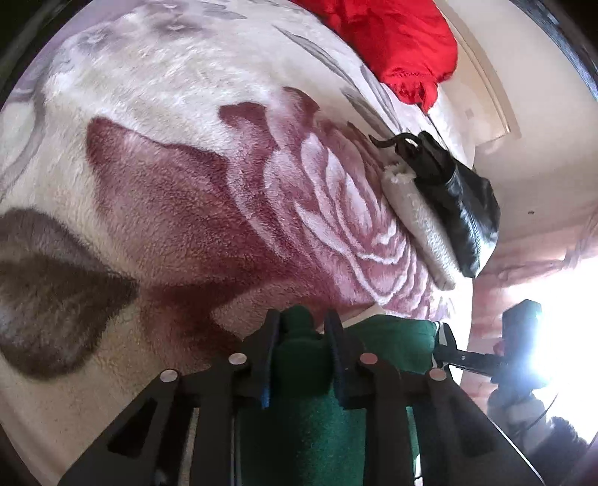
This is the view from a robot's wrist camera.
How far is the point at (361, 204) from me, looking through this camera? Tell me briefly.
Maybe 0.279 m.
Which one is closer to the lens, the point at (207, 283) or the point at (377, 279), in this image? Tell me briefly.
The point at (207, 283) is nearer.
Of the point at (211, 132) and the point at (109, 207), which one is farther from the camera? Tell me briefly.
Farther: the point at (211, 132)
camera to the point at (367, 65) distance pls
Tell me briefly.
Around 0.483 m.
